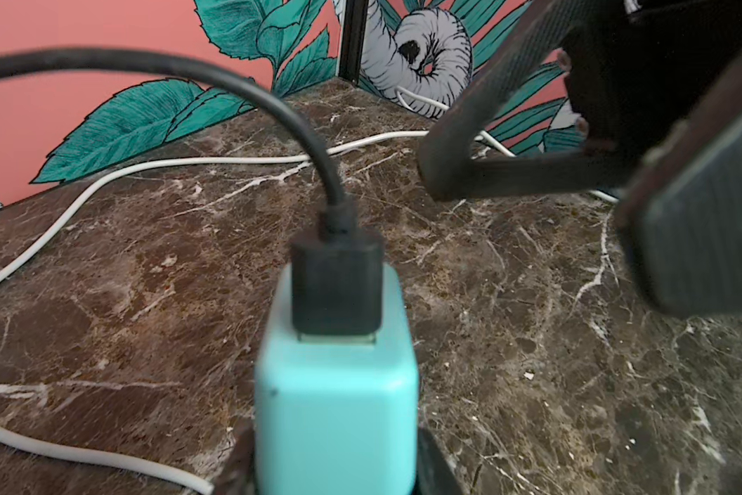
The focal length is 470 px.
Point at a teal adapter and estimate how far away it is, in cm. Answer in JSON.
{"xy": [339, 387], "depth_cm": 7.2}
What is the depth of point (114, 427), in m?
0.32
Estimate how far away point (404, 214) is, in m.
0.54
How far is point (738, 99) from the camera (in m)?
0.06
